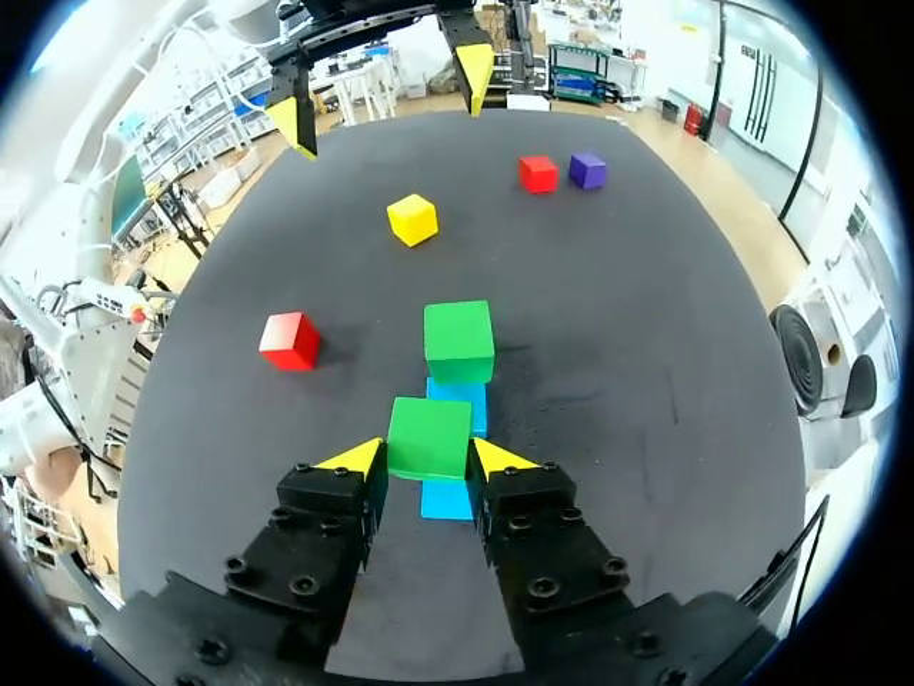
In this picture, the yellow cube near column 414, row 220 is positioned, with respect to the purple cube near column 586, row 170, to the left.
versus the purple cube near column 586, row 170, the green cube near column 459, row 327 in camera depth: closer
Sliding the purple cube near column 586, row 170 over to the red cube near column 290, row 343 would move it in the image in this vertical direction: down.
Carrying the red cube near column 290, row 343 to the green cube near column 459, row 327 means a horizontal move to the right in the frame.
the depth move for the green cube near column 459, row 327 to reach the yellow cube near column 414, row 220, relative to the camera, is farther
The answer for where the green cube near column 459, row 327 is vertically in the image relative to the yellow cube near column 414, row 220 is down.
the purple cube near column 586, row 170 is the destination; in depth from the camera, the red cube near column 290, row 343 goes farther
